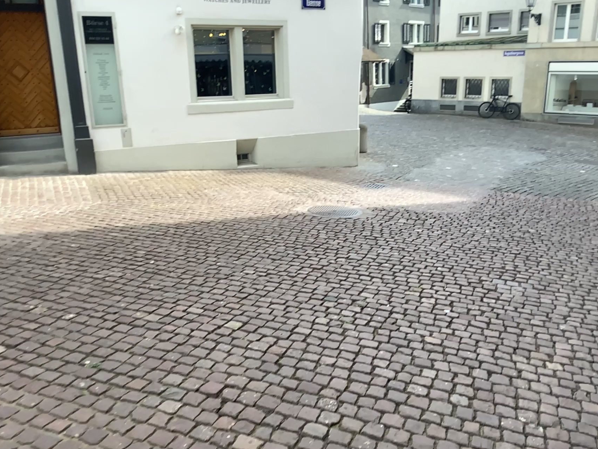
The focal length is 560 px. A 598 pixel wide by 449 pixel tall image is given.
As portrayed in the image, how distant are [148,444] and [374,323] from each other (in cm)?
181

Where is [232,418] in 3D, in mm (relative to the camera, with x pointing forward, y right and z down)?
(2560, -307, 895)

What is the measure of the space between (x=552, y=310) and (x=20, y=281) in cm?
403

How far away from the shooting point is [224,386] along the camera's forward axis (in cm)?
283

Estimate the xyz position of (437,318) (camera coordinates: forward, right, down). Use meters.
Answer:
(3.85, 0.96, 0.65)

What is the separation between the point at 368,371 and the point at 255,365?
0.62 metres

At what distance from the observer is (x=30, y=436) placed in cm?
235

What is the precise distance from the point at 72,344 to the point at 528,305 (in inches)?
126

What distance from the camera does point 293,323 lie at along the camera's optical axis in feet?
12.0

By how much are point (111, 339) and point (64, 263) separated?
5.72 feet

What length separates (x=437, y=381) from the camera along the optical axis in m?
2.97

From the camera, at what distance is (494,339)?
3.55 m

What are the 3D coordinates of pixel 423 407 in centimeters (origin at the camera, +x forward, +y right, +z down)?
(271, 61, 90)

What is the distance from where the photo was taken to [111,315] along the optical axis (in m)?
3.66

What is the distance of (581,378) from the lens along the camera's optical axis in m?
3.08

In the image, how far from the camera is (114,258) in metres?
4.96

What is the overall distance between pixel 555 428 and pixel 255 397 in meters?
1.44

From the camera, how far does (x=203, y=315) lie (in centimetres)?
373
